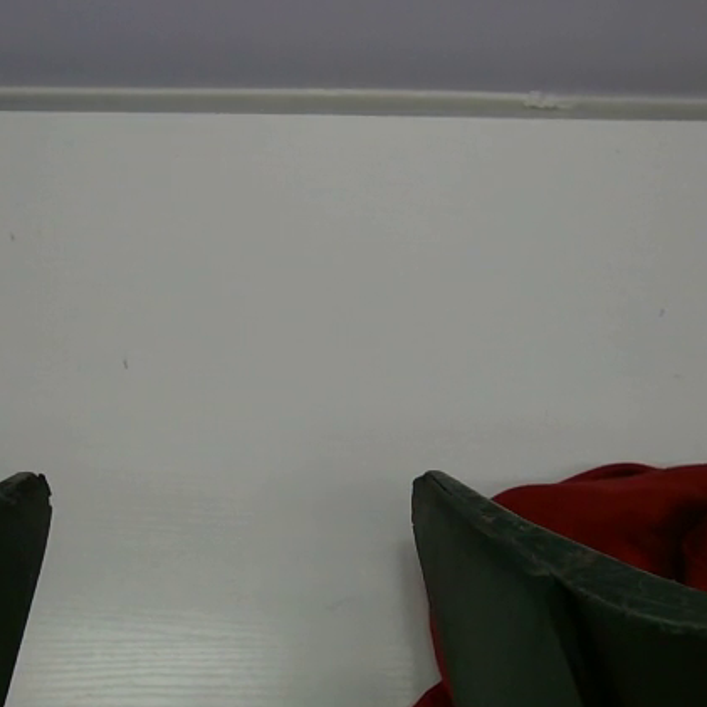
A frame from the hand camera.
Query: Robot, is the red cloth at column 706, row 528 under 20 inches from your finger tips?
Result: yes
